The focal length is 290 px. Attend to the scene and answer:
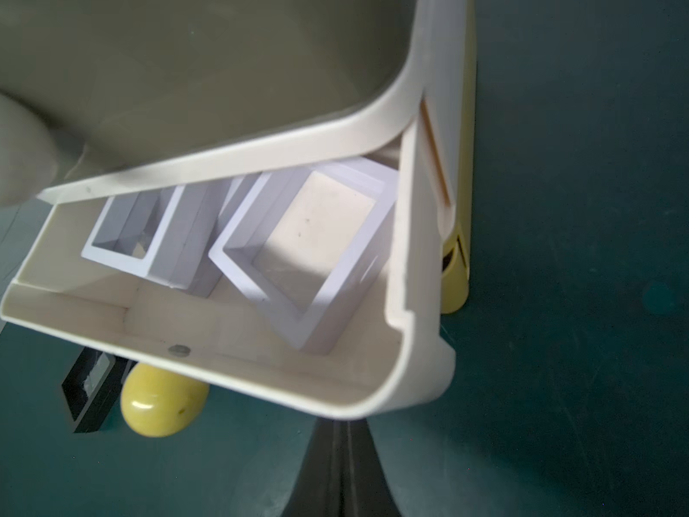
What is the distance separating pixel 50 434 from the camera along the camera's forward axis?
0.285 m

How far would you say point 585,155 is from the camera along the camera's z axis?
7.25 inches

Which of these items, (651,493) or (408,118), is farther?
(651,493)

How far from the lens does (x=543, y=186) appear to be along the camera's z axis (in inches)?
7.38

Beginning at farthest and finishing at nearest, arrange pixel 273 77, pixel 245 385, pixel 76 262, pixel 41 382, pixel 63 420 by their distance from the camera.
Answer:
pixel 41 382 > pixel 63 420 > pixel 76 262 > pixel 245 385 > pixel 273 77

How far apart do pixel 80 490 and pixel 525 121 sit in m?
0.456

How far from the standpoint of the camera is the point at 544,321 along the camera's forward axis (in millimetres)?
163

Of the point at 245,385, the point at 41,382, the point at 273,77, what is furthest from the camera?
the point at 41,382

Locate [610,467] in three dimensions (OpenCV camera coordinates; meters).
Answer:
(0.116, 0.086, 0.135)

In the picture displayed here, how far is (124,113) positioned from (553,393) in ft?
0.665

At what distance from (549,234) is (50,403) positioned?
1.605 feet

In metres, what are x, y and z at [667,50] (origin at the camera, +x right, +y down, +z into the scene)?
(0.198, -0.119, 0.188)

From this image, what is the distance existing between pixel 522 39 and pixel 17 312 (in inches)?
14.28

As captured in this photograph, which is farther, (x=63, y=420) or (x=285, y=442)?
(x=63, y=420)

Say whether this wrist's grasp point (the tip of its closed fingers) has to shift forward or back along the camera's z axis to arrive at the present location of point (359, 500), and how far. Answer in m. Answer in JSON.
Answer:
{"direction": "back", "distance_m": 0.037}

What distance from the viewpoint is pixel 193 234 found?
5.98 inches

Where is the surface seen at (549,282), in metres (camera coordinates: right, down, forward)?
(0.113, 0.013, 0.168)

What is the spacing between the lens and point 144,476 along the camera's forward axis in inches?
8.77

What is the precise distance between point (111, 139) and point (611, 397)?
0.221m

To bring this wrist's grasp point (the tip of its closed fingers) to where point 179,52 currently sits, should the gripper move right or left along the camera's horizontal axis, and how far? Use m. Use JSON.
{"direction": "left", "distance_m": 0.031}

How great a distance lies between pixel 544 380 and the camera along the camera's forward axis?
15.4 centimetres

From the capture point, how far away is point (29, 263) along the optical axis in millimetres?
148

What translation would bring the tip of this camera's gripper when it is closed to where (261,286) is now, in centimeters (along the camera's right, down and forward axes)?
(-4.0, -3.7, 4.6)

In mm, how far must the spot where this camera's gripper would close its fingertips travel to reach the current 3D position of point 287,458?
121

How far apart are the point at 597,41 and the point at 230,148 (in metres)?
0.267

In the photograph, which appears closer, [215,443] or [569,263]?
[569,263]

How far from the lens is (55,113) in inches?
2.85
